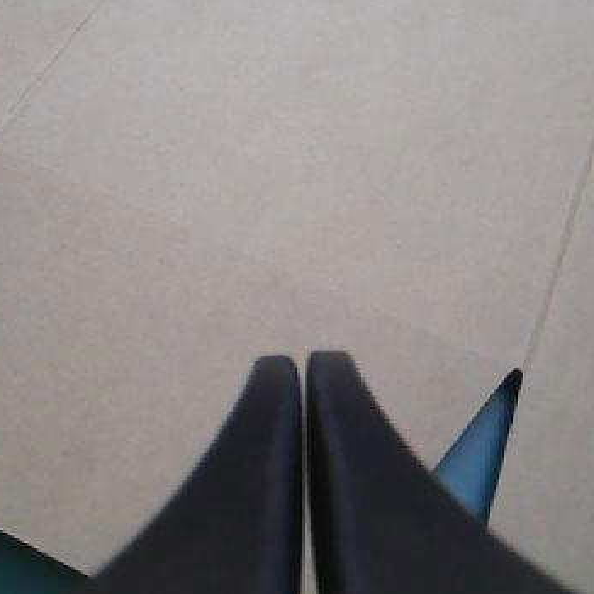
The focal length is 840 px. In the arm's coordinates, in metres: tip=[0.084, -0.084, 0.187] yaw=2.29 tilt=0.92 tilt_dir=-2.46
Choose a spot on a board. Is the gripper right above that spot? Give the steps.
Board: pixel (319, 170)
Where the gripper would land: (290, 552)
Offset right in the image ≈ 0.012 m
Offset up in the image ≈ 0.113 m
Image right, in the arm's axes = (cos(yaw), sin(yaw)) = (cos(2.29), sin(2.29)) = (-0.659, 0.752)
Image up, in the arm's axes = (-sin(yaw), cos(yaw)) = (-0.752, -0.659)
Move = offset right × image right + offset up × image up = 0.012 × (-0.659, 0.752) + 0.113 × (-0.752, -0.659) = (-0.093, -0.065) m
Target = tip + move = (0.084, -0.084) + (-0.093, -0.065) = (-0.009, -0.149) m
Length of the move = √((-0.093)² + (-0.065)²) = 0.113 m
Lined up (within 0.02 m)? 0.113 ≥ 0.02, so no
